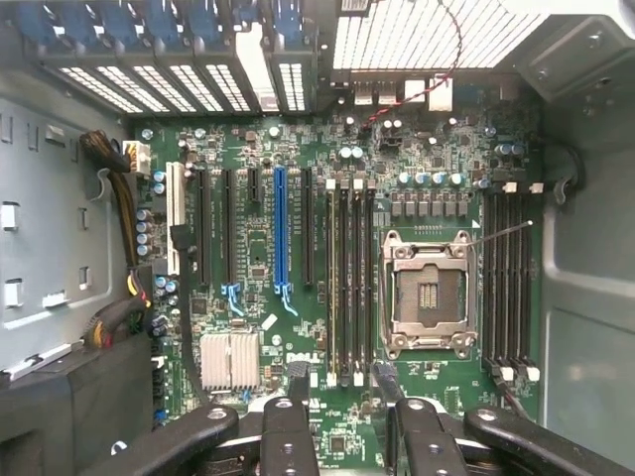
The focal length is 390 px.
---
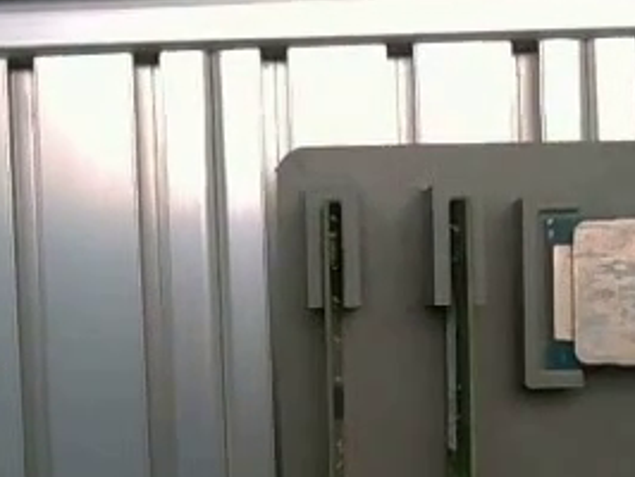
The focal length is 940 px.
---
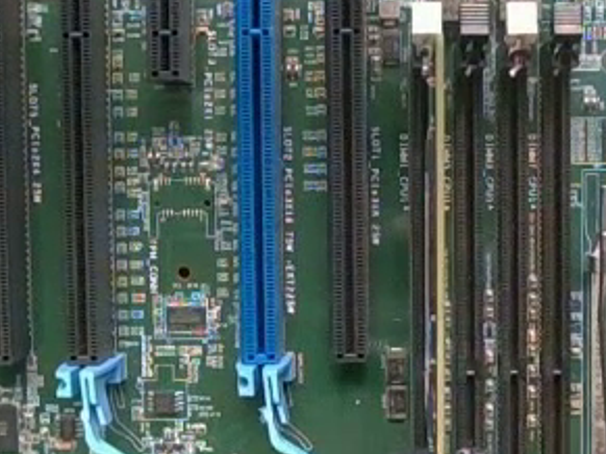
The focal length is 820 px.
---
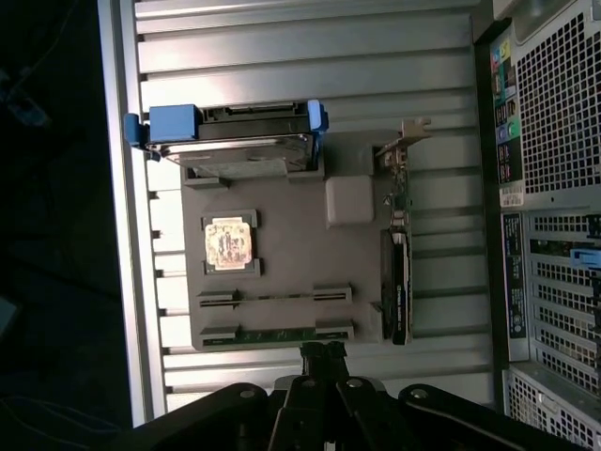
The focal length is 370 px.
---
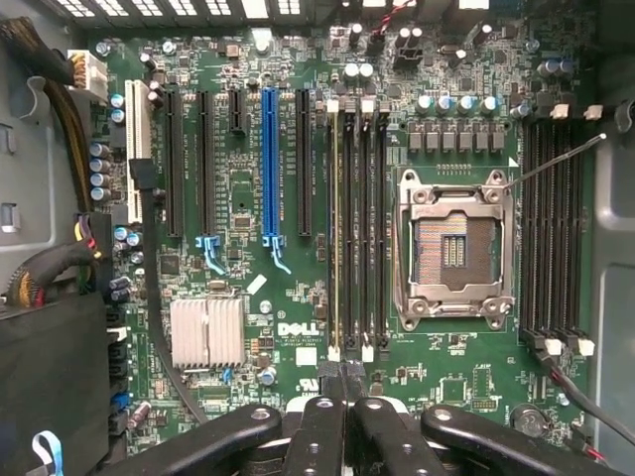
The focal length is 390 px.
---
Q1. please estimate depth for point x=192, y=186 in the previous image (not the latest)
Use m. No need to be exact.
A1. That's 0.34m.

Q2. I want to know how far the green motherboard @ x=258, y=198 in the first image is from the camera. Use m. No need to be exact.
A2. It's roughly 0.30m from the lens.

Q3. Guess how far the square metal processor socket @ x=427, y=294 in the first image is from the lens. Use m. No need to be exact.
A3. 0.31m, roughly.

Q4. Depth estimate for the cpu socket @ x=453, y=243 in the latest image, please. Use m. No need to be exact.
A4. It's roughly 0.25m from the lens.

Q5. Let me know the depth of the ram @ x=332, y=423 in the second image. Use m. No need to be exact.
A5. It's about 0.27m away.

